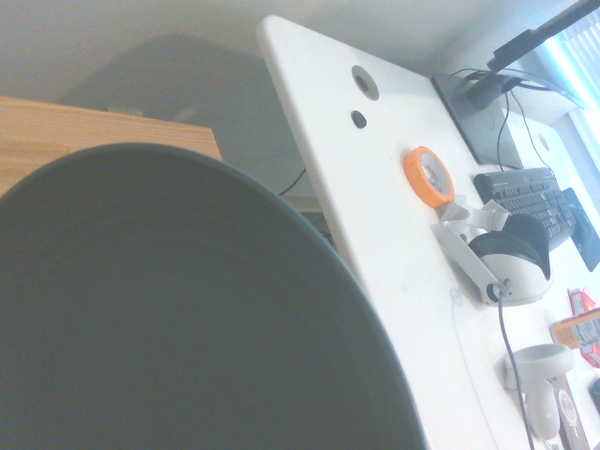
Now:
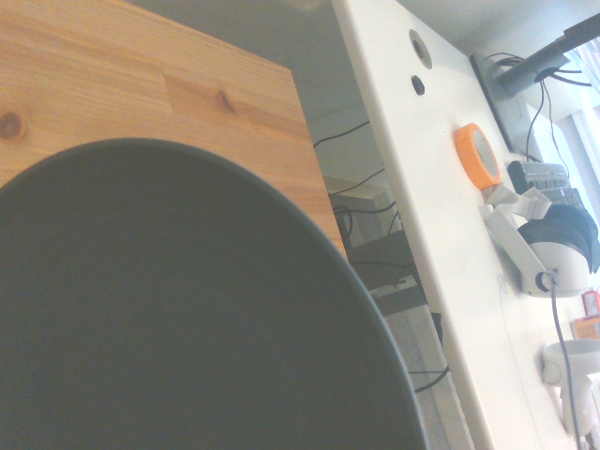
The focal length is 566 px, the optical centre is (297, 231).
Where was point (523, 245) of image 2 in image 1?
[474, 258]
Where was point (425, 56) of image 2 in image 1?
[370, 89]
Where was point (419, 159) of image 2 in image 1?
[357, 190]
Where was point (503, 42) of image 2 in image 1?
[470, 56]
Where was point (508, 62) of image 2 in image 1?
[475, 76]
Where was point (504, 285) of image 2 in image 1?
[459, 298]
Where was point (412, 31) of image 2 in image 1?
[355, 67]
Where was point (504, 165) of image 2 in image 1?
[469, 179]
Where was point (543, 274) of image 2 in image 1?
[493, 285]
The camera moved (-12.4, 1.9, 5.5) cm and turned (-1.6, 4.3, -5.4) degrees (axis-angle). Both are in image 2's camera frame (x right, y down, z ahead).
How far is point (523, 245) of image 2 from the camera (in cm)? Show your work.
Same point in image 1: (474, 258)
Lens distortion: small
With the camera's turn undone = (474, 258) rotated by (1.6, -4.3, 5.4) degrees = (426, 256)
Parallax in x = 426 - 523 = -97 px
Pixels from centre = 426 - 297 = 129 px
Depth = (focal length · move right - pixels from centre · move ahead) / parallax = (566 · (-12.4) - 129 · 5.5) / (-97) = (-7018.4 - 709.5) / (-97) = -7727.9 / (-97) = 79.7 cm
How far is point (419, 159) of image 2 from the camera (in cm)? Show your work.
Same point in image 1: (357, 190)
Lens distortion: small
With the camera's turn undone = (357, 190) rotated by (1.6, -4.3, 5.4) degrees = (319, 178)
Parallax in x = 319 - 419 = -100 px
Pixels from centre = 319 - 297 = 22 px
Depth = (focal length · move right - pixels from centre · move ahead) / parallax = (566 · (-12.4) - 22 · 5.5) / (-100) = (-7018.4 - 121) / (-100) = -7139.4 / (-100) = 71.4 cm
